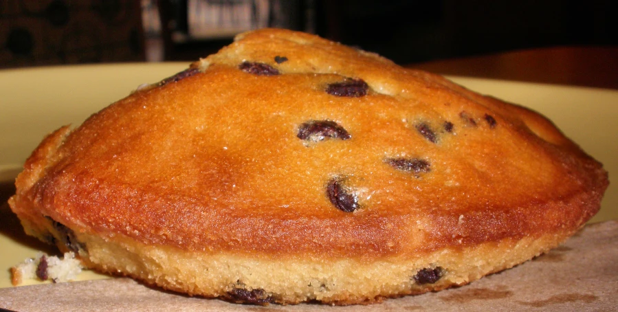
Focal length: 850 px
Question: Which is physically bigger? the baked pastry at 306,177 or the pastry crumb at 50,269
Answer: The baked pastry.

Question: How far into the scene is the pastry crumb at 50,269, counting from the camera? [centimeters]
Answer: 16 cm.

Question: How far is the dark baked berry at 322,130 from where the picture was taken? [centimeters]
Answer: 16 cm.

